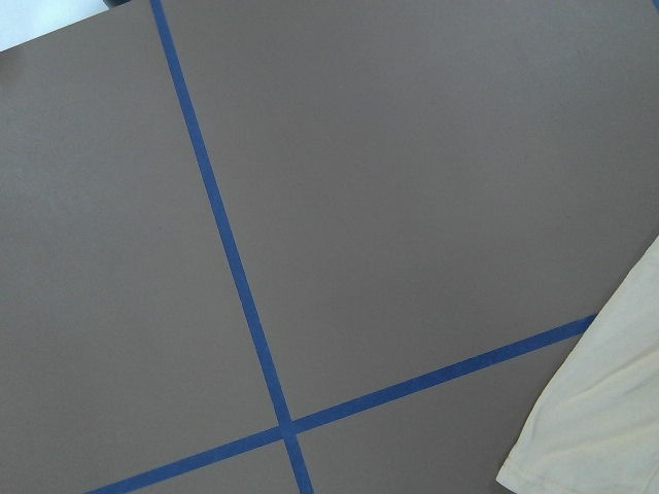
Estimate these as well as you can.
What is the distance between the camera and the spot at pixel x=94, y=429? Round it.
Approx. 37 centimeters.

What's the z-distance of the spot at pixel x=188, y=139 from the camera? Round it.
Approx. 40 centimeters.

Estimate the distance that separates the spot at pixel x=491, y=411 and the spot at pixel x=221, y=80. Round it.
Approx. 34 centimeters.

